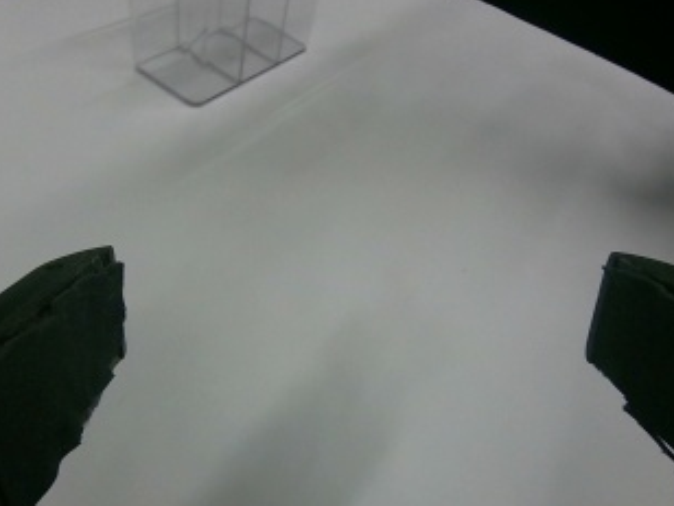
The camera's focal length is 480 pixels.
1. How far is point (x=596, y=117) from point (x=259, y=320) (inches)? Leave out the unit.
14.2
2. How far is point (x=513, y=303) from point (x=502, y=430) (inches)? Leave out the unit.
2.9
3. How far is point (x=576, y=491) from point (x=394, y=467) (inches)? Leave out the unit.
3.2
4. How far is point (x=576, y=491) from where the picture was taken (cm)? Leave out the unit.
20.8
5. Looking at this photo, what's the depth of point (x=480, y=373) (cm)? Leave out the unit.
23.2
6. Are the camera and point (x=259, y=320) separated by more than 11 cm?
yes
